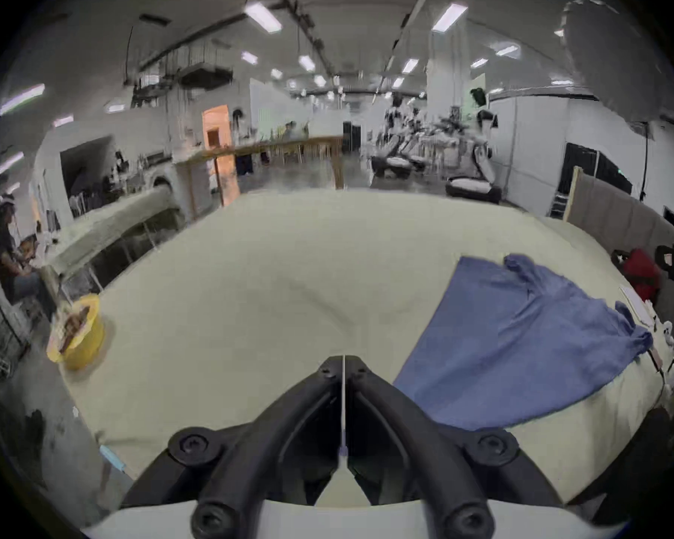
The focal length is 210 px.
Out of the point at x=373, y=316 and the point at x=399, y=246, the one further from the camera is the point at x=399, y=246.
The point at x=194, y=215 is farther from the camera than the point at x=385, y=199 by 116.3 centimeters.
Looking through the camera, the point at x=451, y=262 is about 43.3 centimeters away.
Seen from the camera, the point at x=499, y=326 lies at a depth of 27.2 centimeters.
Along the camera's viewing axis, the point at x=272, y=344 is 27.9 centimeters out.
